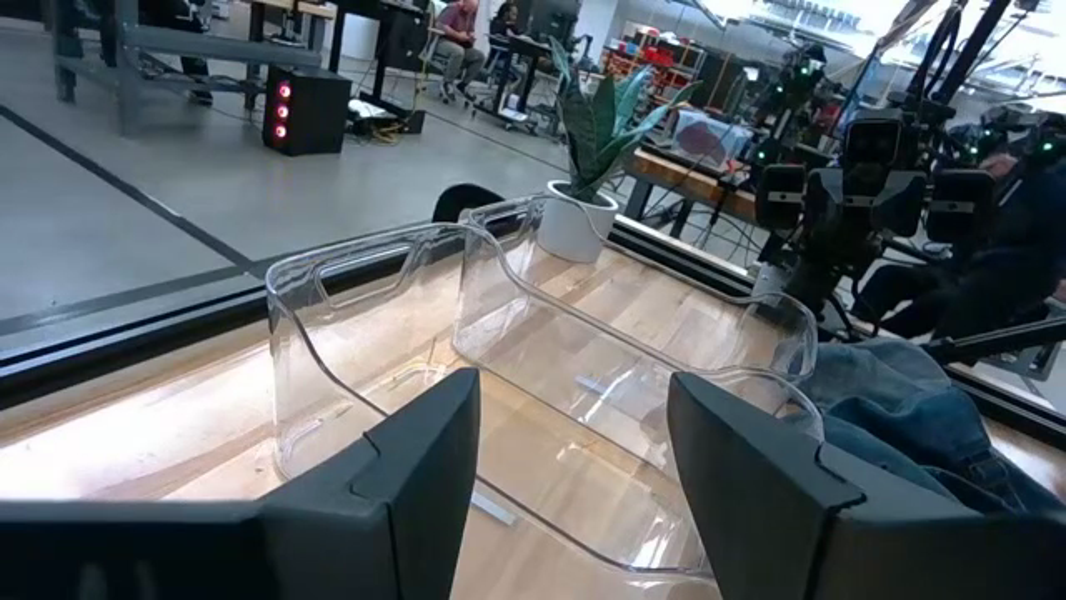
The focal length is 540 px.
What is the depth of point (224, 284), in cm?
203.0
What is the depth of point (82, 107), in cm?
318.0
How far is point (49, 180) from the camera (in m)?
2.332
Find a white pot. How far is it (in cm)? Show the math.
Pixel: (575, 224)
Edge pixels: (544, 214), (609, 234)
Apparent size = √((609 - 544)² + (234 - 214)²) = 68 px
Actual size ≈ 8.8 cm
Distance from the camera = focal length · actual size / apparent size = 540 · 8.8 / 68 = 69.9 cm
